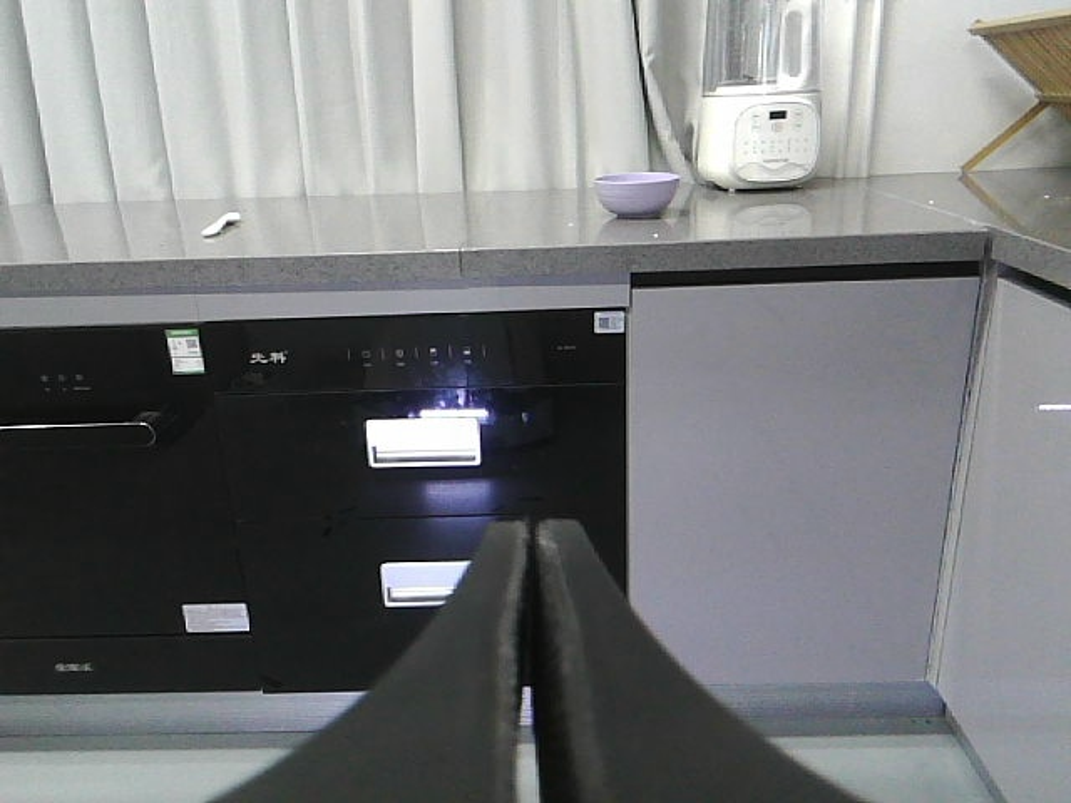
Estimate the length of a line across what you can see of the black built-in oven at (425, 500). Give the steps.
Physical size ≈ 57.9 cm
Endpoints: (235, 507), (623, 493)
Size in the image = √((623 − 235)² + (507 − 493)²) = 388 px
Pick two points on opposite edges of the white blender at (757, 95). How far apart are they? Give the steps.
Physical size ≈ 19.8 cm
Endpoints: (703, 95), (819, 95)
Size in the image = 819 − 703 = 116 px
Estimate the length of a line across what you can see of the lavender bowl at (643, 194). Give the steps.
Physical size ≈ 11.3 cm
Endpoints: (598, 194), (673, 194)
Size in the image = 673 − 598 = 75 px
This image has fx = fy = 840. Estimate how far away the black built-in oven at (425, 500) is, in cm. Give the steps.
Distance from the camera = focal length × physical size / size in the image = 840 × 57.9 / 388 = 125.4 cm
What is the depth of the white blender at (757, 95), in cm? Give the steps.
Distance from the camera = focal length × physical size / size in the image = 840 × 19.8 / 116 = 143.4 cm
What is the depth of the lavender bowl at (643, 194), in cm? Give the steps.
Distance from the camera = focal length × physical size / size in the image = 840 × 11.3 / 75 = 126.6 cm
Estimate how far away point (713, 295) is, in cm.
112.9
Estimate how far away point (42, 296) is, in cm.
114.7
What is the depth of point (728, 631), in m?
1.325
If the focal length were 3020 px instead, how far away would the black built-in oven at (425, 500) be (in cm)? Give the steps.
Distance from the camera = focal length × physical size / size in the image = 3020 × 57.9 / 388 = 450.7 cm
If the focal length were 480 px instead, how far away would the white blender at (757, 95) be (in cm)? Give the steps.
Distance from the camera = focal length × physical size / size in the image = 480 × 19.8 / 116 = 81.9 cm
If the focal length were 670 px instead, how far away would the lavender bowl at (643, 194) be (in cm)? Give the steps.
Distance from the camera = focal length × physical size / size in the image = 670 × 11.3 / 75 = 100.9 cm
